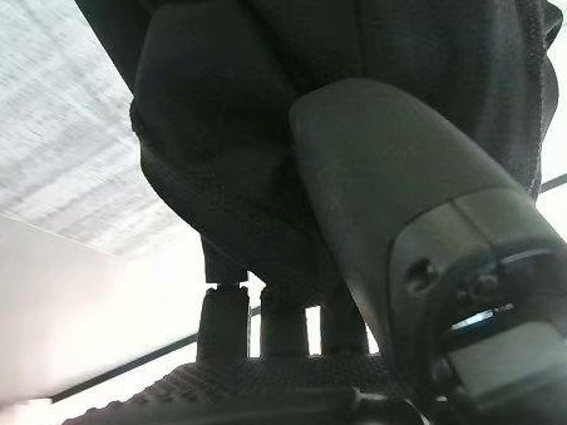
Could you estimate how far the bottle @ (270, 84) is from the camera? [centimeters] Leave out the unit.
Bottle not found
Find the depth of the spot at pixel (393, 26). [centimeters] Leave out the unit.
8.3
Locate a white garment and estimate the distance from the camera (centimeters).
White garment not visible
